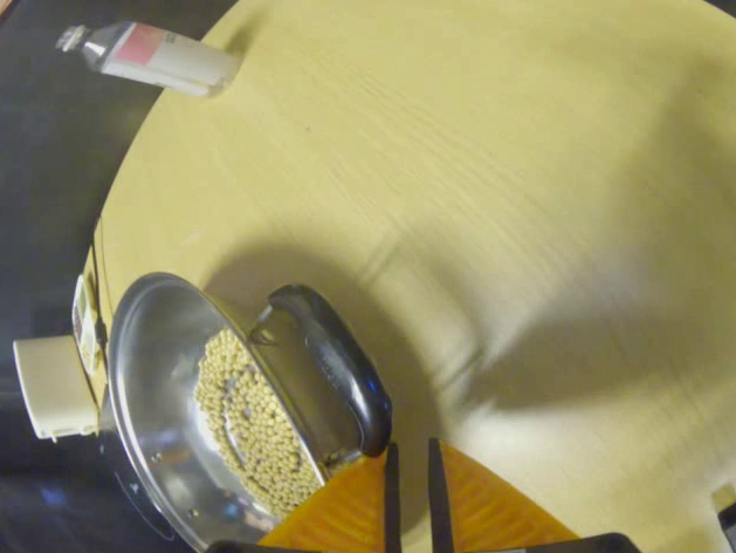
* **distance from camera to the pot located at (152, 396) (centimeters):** 26.8
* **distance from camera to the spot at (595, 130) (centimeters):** 14.3
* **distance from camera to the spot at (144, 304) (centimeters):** 23.5
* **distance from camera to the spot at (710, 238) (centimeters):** 11.2
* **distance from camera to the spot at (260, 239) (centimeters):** 26.7
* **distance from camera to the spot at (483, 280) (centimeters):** 17.5
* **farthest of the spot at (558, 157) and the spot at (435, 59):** spot at (435, 59)
